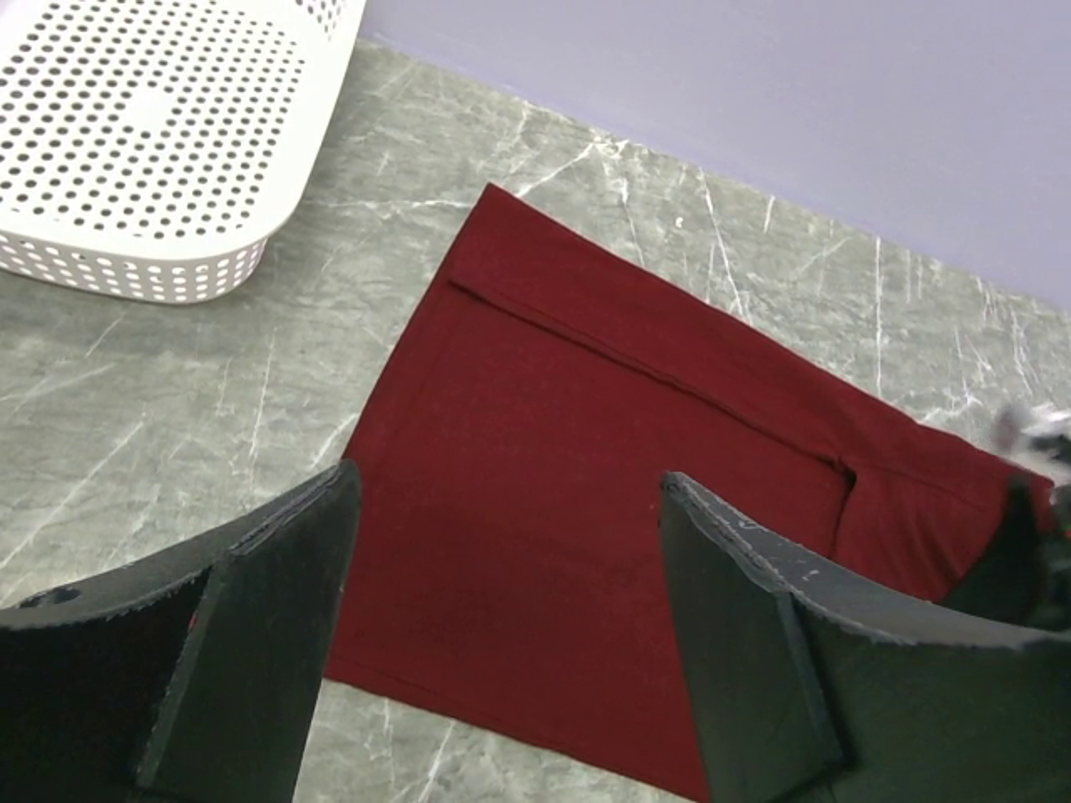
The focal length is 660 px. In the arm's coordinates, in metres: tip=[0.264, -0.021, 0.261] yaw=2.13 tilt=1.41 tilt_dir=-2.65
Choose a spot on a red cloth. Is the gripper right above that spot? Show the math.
Red cloth: pixel (556, 377)
Where the gripper would land: (347, 650)
Error right in the image: about 0.120 m
Error up in the image: about 0.197 m
Image right, in the arm's axes = (cos(yaw), sin(yaw)) = (cos(2.13), sin(2.13)) = (-0.531, 0.848)
Image up, in the arm's axes = (-sin(yaw), cos(yaw)) = (-0.848, -0.531)
Move = error right * image right + error up * image up = 0.120 * (-0.531, 0.848) + 0.197 * (-0.848, -0.531) = (-0.231, -0.003) m
New position = tip + move = (0.264, -0.021) + (-0.231, -0.003) = (0.033, -0.024) m
Distance to move = sqrt((-0.231)^2 + (-0.003)^2) = 0.231 m
Lined up (within 0.02 m)? 0.231 >= 0.02, so no
